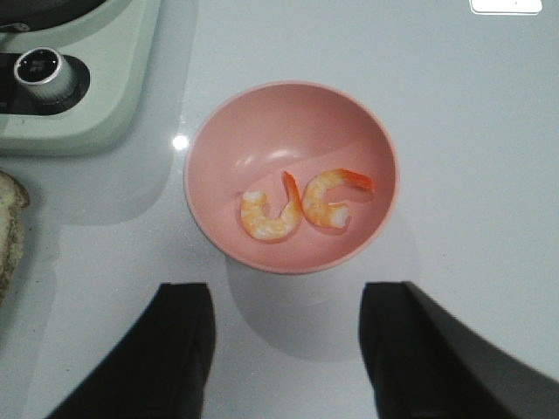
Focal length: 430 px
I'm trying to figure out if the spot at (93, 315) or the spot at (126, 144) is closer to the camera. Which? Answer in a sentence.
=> Weighing the spot at (93, 315) against the spot at (126, 144) for camera distance, the nearer is the spot at (93, 315).
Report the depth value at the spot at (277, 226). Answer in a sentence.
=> Looking through the camera, the spot at (277, 226) is about 30.9 cm away.
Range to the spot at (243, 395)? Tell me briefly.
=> The camera depth at the spot at (243, 395) is 27.7 cm.
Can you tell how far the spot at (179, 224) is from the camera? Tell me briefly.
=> The spot at (179, 224) sits 32.5 cm from the camera.
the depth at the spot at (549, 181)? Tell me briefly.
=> The camera depth at the spot at (549, 181) is 33.0 cm.
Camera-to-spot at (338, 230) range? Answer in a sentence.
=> Along the camera's viewing axis, the spot at (338, 230) is 30.2 cm out.
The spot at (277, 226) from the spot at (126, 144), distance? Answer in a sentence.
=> The actual distance between the spot at (277, 226) and the spot at (126, 144) is close to 14.6 cm.
